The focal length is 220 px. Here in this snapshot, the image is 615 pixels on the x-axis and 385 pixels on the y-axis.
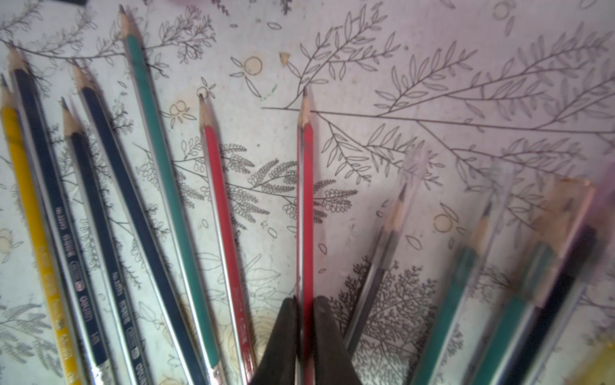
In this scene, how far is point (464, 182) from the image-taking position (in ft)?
0.30

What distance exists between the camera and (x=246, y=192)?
10.4 cm

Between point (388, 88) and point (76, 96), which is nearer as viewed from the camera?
point (388, 88)

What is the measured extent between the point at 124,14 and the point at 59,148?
7.5 centimetres

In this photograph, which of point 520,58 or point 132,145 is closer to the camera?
point 520,58

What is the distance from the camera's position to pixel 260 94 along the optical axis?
0.332 feet

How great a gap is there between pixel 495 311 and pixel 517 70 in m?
0.09

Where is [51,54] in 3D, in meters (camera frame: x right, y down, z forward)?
(-0.135, -0.067, 0.115)

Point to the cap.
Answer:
[410, 172]

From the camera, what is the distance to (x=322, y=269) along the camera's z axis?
3.96 inches

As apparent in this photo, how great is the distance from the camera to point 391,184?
95mm

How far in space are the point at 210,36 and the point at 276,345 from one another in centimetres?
12.5

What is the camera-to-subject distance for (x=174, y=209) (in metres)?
0.10

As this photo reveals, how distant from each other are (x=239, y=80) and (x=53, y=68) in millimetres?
105

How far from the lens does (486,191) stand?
9.0cm

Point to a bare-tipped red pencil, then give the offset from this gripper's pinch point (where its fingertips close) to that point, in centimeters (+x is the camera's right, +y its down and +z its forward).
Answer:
(305, 200), offset (0.0, -4.6, 0.1)

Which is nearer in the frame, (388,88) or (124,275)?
(388,88)

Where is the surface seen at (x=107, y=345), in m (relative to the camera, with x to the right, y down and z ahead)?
(-0.108, 0.080, 0.118)

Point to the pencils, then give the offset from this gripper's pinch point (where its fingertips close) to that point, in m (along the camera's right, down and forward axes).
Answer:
(172,200), offset (-0.064, -0.046, 0.010)

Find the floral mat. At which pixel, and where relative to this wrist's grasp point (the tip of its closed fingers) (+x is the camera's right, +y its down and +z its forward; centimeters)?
(433, 83), offset (5.4, -9.2, -0.4)

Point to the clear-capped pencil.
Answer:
(386, 240)

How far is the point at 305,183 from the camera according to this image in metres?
0.10
